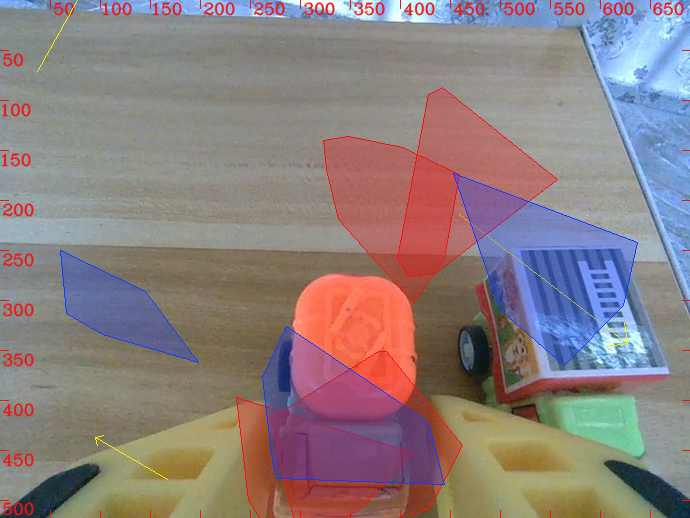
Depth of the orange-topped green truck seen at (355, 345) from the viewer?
about 83 millimeters
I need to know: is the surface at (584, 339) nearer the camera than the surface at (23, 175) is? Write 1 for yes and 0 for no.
1
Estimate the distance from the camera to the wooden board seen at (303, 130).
about 155 millimeters
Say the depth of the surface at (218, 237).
about 133 millimeters
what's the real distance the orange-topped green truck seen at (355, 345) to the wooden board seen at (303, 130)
about 98 millimeters
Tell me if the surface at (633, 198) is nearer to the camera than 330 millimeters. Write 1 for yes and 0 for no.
1
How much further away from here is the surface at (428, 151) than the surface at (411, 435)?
about 45 millimeters
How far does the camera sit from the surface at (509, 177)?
about 147 millimeters
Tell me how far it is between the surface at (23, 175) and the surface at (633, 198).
about 210 millimeters
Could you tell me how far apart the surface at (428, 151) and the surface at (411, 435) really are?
about 96 millimeters
